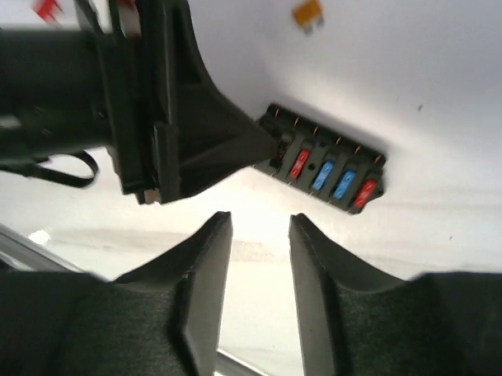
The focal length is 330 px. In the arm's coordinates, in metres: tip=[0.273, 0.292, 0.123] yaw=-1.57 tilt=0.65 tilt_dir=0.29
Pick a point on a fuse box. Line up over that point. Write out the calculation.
Fuse box: pixel (323, 163)
Where the gripper would land: (286, 171)
Offset right in the picture ≈ 0.027 m
Offset up in the picture ≈ 0.007 m
Picture right, in the arm's axes = (cos(yaw), sin(yaw)) = (cos(-1.57), sin(-1.57)) = (0.001, -1.000)
Picture up, in the arm's axes = (-sin(yaw), cos(yaw)) = (1.000, 0.001)
Move = offset right · picture right + offset up · picture up = 0.027 · (0.001, -1.000) + 0.007 · (1.000, 0.001) = (0.007, -0.027) m
New position = tip + move = (0.273, 0.292) + (0.007, -0.027) = (0.280, 0.265) m
Distance to move = √(0.007² + (-0.027)²) = 0.028 m
Lined up to begin with (within 0.02 m)? 0.028 ≥ 0.02, so no
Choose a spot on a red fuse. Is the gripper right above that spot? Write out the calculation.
Red fuse: pixel (365, 192)
Where the gripper would land: (286, 171)
Offset right in the picture ≈ 0.057 m
Offset up in the picture ≈ -0.013 m
Picture right, in the arm's axes = (cos(yaw), sin(yaw)) = (cos(-1.57), sin(-1.57)) = (0.001, -1.000)
Picture up, in the arm's axes = (-sin(yaw), cos(yaw)) = (1.000, 0.001)
Move = offset right · picture right + offset up · picture up = 0.057 · (0.001, -1.000) + (-0.013) · (1.000, 0.001) = (-0.013, -0.057) m
New position = tip + move = (0.273, 0.292) + (-0.013, -0.057) = (0.260, 0.235) m
Distance to move = √((-0.013)² + (-0.057)²) = 0.058 m
Lined up (within 0.02 m)? 0.058 ≥ 0.02, so no
